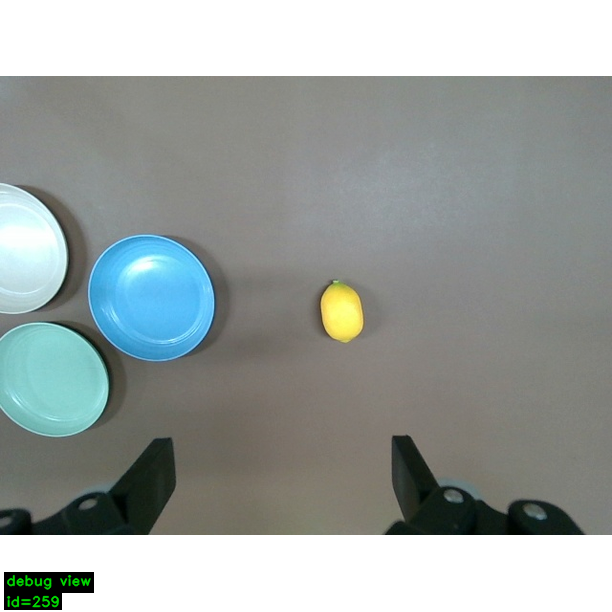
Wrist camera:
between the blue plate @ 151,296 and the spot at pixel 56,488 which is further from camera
the spot at pixel 56,488
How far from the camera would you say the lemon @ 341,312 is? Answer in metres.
0.527 m
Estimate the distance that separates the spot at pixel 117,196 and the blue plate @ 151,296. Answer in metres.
0.163 m
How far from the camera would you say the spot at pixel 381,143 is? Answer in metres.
0.536 m
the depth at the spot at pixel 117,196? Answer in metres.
0.569 m
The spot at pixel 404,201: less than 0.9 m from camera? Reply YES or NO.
YES
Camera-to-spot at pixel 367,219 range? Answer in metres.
0.558 m
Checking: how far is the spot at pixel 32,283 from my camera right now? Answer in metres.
0.590 m
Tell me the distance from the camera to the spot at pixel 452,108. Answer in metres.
0.523 m
